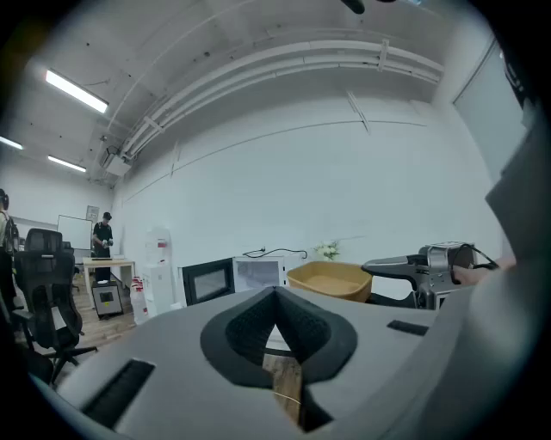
Between the spot at pixel (225,151) and the spot at pixel (352,224), which is at greater depth?
The spot at pixel (225,151).
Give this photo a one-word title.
Workspace
What distance separates the spot at pixel (305,101) from the camera?
132 cm.
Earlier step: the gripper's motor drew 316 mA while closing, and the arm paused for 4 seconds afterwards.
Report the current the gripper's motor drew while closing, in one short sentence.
The gripper's motor drew 316 mA while closing.
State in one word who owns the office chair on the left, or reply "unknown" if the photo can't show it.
Unknown
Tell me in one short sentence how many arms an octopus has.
An octopus has eight arms.
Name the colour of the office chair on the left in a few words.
It is black.
Pick the farther one: the spot at pixel (238,213) or the container at (331,279).
The spot at pixel (238,213).
